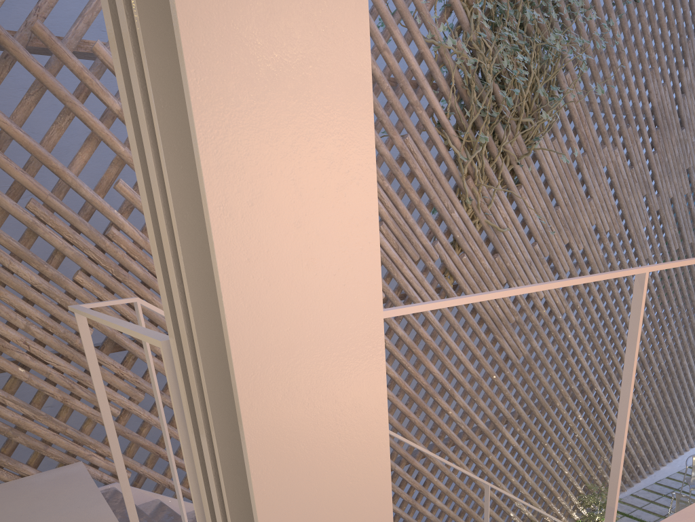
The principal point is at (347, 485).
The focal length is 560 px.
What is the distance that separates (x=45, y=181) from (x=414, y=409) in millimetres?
2817

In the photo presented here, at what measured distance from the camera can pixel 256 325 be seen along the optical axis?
44cm

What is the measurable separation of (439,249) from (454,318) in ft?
1.04

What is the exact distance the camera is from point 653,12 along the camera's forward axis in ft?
9.43

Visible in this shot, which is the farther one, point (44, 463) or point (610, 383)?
point (610, 383)

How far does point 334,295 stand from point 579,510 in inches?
157

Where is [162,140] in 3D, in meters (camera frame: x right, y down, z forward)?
(-0.14, -0.27, 0.44)

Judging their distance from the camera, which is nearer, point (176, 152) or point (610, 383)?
point (176, 152)

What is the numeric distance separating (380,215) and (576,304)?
5.08 ft

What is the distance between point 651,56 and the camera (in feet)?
9.78

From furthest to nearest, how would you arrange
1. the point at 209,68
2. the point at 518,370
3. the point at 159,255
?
the point at 518,370 → the point at 159,255 → the point at 209,68

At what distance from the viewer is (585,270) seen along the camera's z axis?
3129 mm

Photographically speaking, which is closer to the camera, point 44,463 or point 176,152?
point 176,152

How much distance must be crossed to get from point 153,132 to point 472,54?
8.16ft

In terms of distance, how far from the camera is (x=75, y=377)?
64.2 inches

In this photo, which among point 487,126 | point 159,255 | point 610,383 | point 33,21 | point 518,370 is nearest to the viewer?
point 159,255

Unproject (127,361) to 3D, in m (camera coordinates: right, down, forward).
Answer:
(-0.69, -0.39, 1.77)

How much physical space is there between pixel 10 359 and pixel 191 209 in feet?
4.79

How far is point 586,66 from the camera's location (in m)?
2.45

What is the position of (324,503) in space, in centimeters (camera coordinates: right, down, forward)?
(-2, 2, 53)

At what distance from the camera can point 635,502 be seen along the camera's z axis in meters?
4.11

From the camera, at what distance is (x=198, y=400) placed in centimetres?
54

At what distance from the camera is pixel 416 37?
2036 mm
